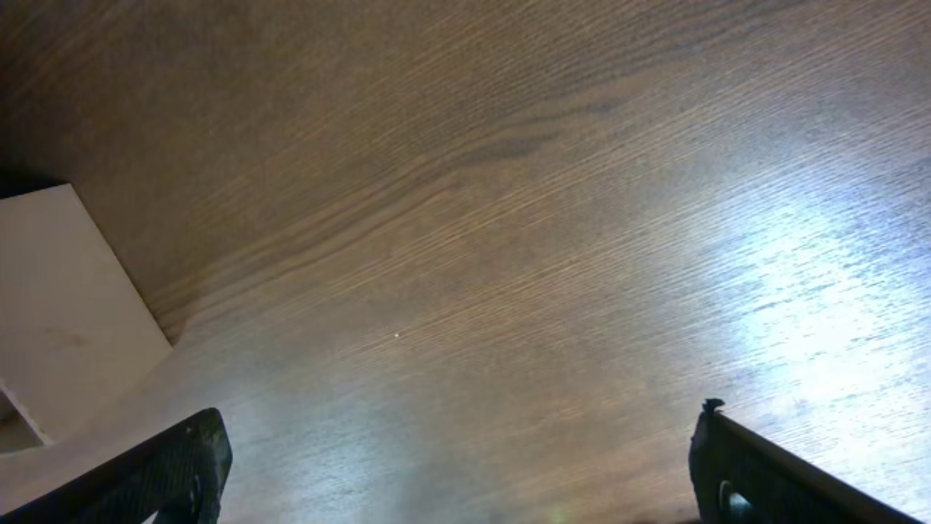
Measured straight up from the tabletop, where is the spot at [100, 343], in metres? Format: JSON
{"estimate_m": 0.047}
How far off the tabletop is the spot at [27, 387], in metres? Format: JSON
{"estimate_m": 0.094}
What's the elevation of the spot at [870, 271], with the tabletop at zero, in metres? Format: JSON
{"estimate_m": 0.000}
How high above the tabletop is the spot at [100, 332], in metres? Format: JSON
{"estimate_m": 0.043}
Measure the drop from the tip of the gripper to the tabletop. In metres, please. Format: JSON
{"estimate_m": 0.201}
